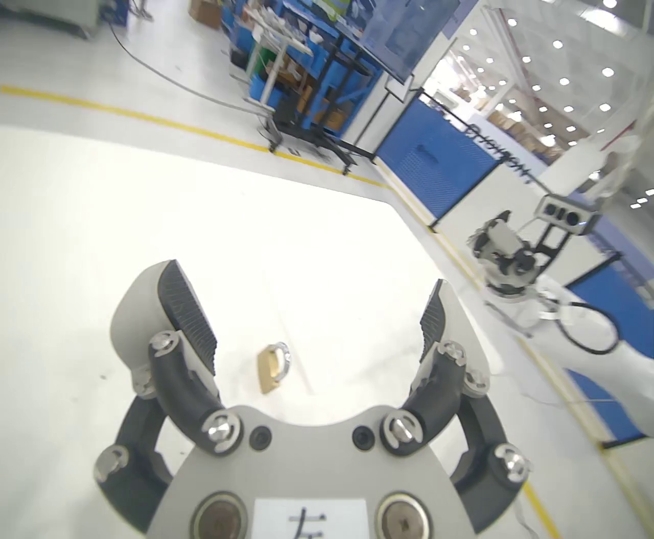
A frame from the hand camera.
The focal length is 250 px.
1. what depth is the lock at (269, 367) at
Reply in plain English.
In camera coordinates, the lock at (269, 367) has a depth of 256 millimeters.
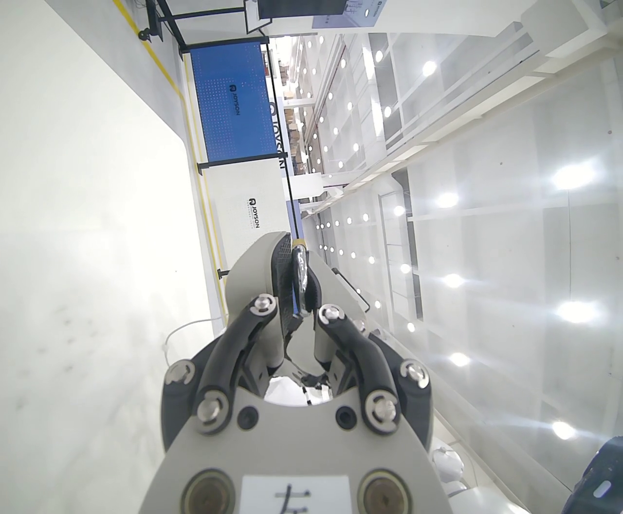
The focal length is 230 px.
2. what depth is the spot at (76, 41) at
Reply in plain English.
In camera coordinates, the spot at (76, 41) has a depth of 233 millimeters.
